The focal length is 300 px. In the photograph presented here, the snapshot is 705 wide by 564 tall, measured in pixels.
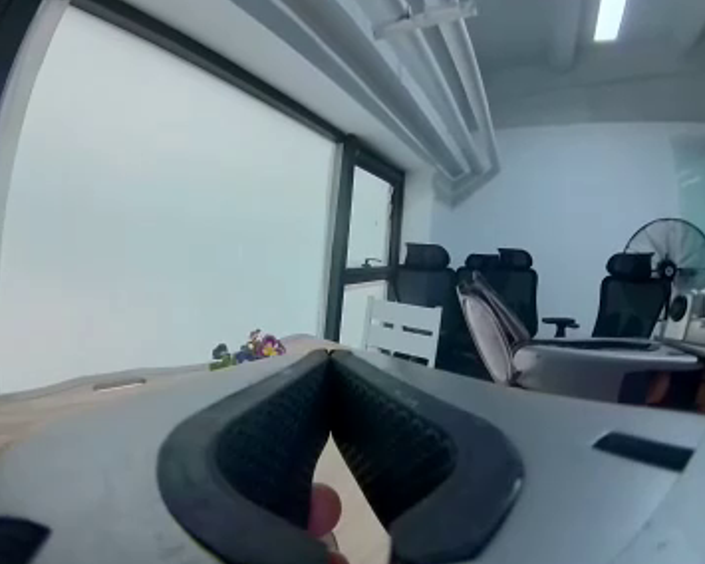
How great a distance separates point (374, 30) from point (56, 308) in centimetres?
152.5

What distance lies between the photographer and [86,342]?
0.764m

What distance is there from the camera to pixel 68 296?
69.3 cm

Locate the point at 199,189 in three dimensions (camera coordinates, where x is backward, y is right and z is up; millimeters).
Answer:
(-1017, -588, 337)

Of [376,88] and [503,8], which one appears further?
[503,8]

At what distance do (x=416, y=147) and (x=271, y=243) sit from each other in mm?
1324

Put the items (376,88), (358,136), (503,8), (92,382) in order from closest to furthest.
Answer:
1. (92,382)
2. (376,88)
3. (358,136)
4. (503,8)

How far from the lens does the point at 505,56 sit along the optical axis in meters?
2.620

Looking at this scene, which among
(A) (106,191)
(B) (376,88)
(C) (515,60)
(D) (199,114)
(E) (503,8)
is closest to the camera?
(A) (106,191)

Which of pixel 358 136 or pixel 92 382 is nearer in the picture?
pixel 92 382

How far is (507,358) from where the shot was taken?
0.172 metres

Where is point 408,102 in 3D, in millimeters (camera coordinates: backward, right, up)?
(-1629, 372, 1093)

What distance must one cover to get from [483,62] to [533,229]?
6.644 feet

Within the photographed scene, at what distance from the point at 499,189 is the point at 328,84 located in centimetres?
258.1

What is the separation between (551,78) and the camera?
2579 millimetres

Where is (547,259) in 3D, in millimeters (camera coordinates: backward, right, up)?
(-2839, 1980, 154)

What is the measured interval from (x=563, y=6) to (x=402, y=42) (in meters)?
2.146

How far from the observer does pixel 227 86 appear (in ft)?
3.280

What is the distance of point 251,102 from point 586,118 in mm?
3384

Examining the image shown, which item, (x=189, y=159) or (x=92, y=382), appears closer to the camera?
(x=92, y=382)

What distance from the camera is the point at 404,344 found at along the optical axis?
1.449 metres

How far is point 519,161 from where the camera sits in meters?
2.884

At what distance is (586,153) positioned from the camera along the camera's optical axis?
8.298ft
